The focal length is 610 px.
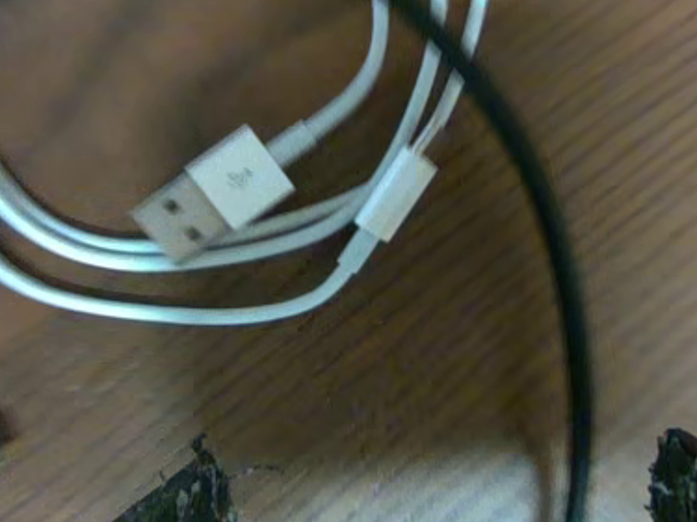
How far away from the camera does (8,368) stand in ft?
0.403

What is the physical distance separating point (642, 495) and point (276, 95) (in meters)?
0.107

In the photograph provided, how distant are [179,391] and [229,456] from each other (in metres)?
0.016

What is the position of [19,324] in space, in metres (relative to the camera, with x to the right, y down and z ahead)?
(-0.062, 0.012, 0.123)

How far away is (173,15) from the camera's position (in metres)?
0.124

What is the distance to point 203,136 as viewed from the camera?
12.2 cm

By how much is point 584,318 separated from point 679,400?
2.6 centimetres

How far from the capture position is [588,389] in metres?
0.112

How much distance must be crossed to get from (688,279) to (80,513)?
0.127 m

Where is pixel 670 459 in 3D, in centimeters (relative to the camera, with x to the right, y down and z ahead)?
(4.5, 2.8, 7.9)

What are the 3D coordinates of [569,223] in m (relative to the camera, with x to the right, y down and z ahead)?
(0.044, -0.007, 0.115)

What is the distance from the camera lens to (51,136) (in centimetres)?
12.4

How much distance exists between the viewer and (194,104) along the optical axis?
0.123 m

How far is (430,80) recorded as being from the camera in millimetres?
116

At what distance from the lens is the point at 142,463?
0.120 metres

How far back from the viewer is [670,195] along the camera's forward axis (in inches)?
4.48

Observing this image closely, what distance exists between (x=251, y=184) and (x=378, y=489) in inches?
2.49

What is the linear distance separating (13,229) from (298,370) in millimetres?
61
